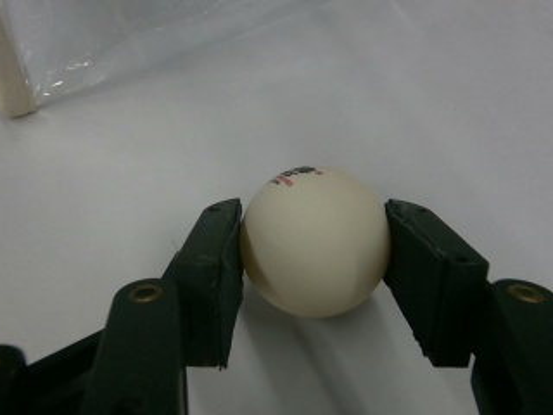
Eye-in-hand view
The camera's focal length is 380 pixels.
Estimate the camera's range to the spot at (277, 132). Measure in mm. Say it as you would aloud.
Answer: one hundred thirty-eight millimetres
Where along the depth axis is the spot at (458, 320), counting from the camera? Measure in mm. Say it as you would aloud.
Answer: sixty-seven millimetres
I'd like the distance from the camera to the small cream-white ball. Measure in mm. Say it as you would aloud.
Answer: seventy-one millimetres
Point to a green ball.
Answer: green ball not visible
